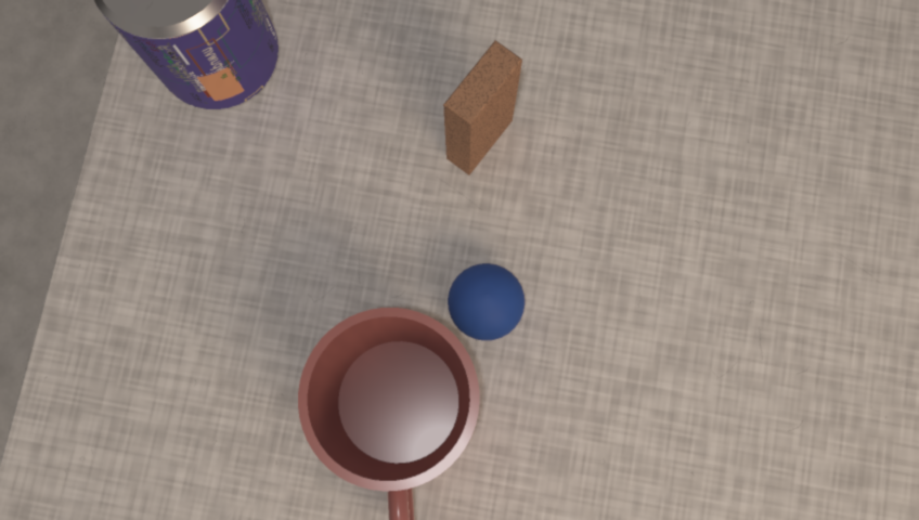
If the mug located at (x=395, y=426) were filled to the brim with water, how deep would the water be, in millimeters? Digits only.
70
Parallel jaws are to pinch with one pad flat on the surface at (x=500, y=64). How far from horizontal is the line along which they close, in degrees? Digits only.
90
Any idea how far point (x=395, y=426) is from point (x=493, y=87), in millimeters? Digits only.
195
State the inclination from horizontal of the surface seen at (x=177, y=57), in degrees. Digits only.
90
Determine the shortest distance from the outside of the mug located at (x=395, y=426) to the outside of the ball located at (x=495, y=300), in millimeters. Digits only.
10
